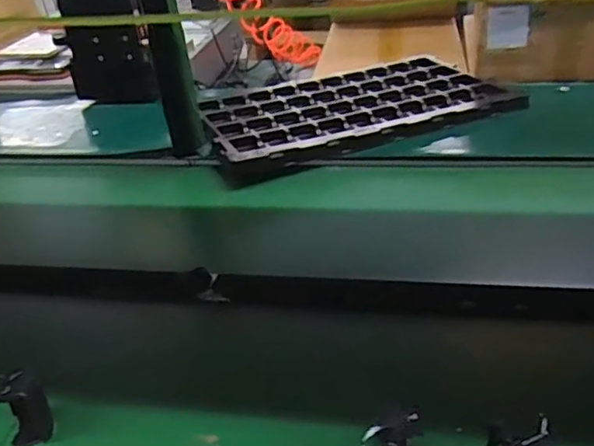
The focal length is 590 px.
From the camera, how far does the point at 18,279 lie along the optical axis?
2.591 ft

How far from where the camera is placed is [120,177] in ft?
3.45

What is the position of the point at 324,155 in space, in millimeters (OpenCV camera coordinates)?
(45, -112, 995)

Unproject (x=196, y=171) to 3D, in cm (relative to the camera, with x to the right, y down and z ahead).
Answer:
(-16.9, -8.7, 101.1)

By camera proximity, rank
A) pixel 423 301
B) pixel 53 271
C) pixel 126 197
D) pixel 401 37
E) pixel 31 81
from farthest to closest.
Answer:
pixel 401 37 → pixel 31 81 → pixel 126 197 → pixel 53 271 → pixel 423 301

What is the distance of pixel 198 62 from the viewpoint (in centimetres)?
163.7

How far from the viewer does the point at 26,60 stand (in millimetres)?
1493

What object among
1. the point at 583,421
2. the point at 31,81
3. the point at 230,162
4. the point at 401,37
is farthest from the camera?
the point at 401,37

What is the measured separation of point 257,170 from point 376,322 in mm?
383

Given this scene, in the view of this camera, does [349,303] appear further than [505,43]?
No

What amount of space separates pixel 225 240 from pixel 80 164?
29.8 centimetres

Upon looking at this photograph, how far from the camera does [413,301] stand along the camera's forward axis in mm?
684

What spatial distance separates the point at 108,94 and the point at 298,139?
52.9 centimetres

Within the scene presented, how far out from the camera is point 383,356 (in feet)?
2.25

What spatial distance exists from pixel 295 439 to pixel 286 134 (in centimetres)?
60.5

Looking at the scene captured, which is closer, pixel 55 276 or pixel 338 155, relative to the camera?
pixel 55 276

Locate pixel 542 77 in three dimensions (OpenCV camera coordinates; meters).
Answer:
(0.525, -0.311, 1.285)

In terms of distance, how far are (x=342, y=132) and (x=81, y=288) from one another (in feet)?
1.59

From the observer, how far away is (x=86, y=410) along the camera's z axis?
0.60m

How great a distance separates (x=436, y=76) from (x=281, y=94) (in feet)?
1.07

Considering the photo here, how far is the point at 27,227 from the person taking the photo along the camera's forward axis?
1.25 metres

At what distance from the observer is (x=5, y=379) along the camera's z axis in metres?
0.54

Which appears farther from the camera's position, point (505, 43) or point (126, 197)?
point (505, 43)
